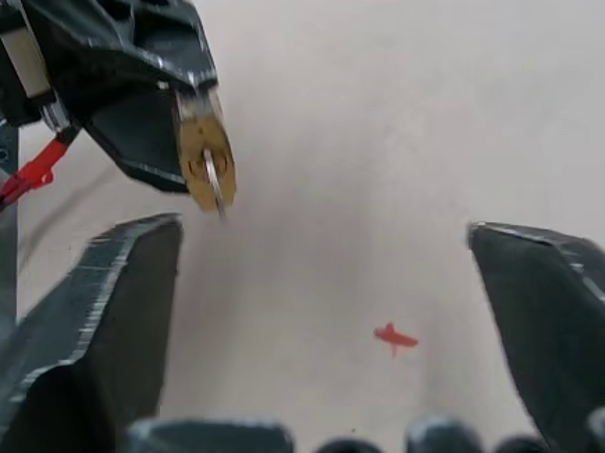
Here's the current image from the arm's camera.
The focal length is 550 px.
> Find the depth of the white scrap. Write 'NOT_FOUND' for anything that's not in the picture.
NOT_FOUND
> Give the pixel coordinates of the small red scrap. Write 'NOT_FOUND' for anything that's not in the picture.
<394, 339>
